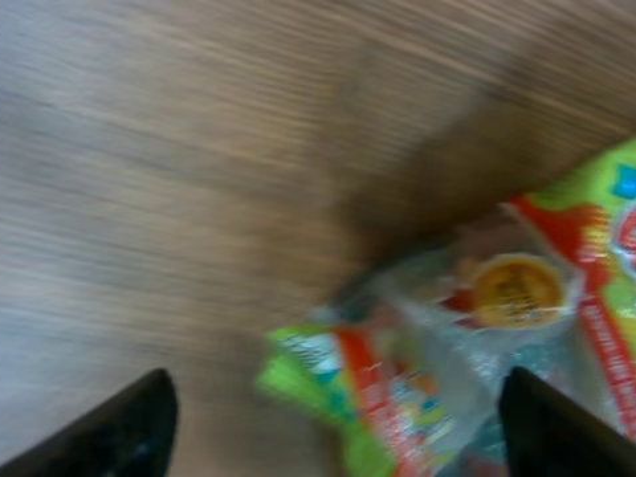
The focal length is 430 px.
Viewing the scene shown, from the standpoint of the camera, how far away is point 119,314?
0.12m

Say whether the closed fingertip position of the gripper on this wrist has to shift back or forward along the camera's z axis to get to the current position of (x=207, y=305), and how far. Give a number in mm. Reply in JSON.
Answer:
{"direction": "forward", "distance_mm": 34}

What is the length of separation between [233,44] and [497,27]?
0.07 m

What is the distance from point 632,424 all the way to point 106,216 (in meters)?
0.15

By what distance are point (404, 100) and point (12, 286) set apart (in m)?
0.12

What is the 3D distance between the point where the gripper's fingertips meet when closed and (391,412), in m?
0.02

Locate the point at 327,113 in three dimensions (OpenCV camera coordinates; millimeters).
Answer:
(3, -34, 117)

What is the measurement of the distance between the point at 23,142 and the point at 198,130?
1.60 inches

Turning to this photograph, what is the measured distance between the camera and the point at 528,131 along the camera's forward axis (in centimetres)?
12.9

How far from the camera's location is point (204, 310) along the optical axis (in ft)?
0.42

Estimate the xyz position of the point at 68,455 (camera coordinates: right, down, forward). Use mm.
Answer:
(-35, 31, 62)

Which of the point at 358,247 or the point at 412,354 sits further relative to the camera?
the point at 358,247

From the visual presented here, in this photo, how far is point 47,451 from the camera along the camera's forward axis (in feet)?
0.21

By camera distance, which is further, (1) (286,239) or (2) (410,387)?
(1) (286,239)

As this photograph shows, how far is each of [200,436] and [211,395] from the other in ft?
0.05

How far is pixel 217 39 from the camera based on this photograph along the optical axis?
0.11 metres

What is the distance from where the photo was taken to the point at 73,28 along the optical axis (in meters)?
0.10

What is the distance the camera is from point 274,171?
0.392ft

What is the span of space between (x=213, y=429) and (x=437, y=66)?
0.13 meters

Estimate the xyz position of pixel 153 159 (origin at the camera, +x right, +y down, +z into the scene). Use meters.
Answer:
(-0.042, -0.020, 0.113)

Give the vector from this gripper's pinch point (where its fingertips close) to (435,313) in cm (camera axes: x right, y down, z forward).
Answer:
(2.5, -1.5, 1.1)

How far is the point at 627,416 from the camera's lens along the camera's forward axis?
111 millimetres

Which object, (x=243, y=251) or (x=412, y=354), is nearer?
(x=412, y=354)

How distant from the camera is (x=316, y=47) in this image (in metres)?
0.11

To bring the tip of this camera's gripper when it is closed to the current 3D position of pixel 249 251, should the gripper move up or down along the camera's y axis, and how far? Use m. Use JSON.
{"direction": "up", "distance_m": 0.030}
